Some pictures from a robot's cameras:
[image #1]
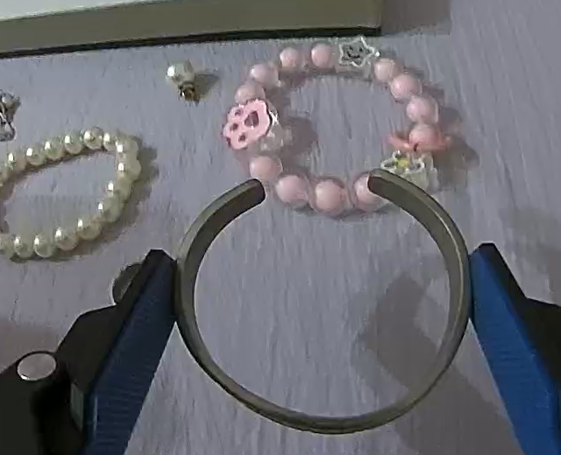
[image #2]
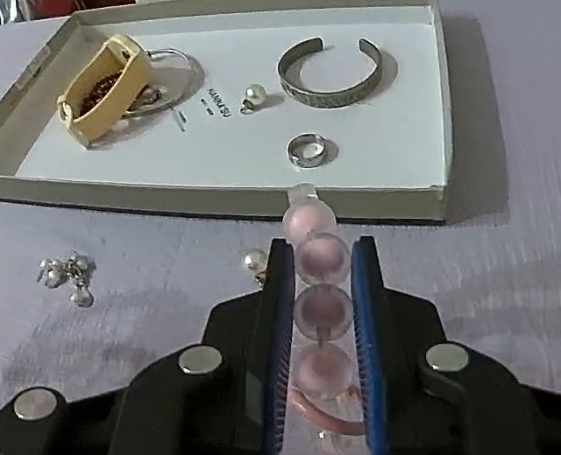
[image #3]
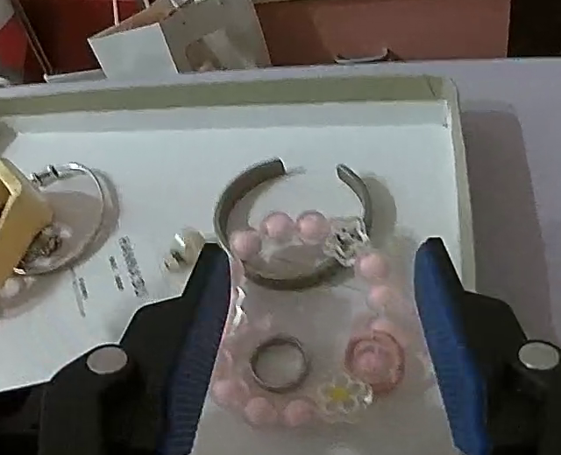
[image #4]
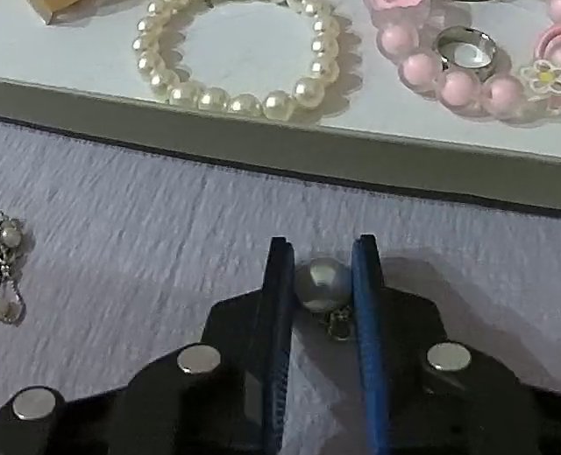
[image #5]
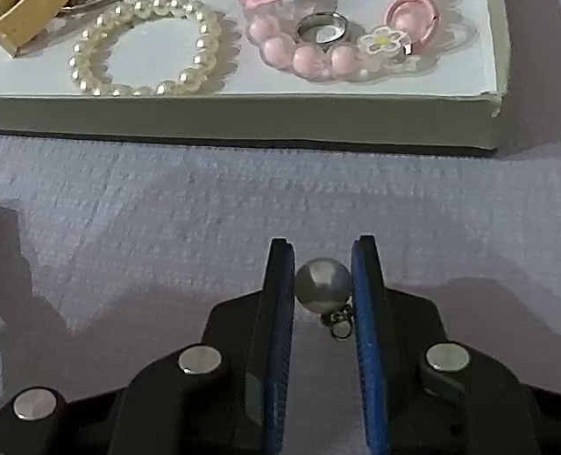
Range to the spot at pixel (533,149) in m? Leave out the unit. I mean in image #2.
0.269

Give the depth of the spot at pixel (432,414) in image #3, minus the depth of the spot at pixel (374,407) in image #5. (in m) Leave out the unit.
0.094

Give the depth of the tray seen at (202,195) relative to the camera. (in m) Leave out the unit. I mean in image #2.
0.262

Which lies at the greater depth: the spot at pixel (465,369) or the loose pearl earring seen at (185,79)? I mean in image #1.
loose pearl earring seen at (185,79)

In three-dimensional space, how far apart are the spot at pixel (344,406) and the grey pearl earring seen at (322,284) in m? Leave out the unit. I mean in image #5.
0.034

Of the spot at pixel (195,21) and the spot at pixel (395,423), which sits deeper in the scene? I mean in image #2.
spot at pixel (195,21)

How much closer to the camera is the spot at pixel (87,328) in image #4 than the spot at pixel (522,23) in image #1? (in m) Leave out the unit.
0.088

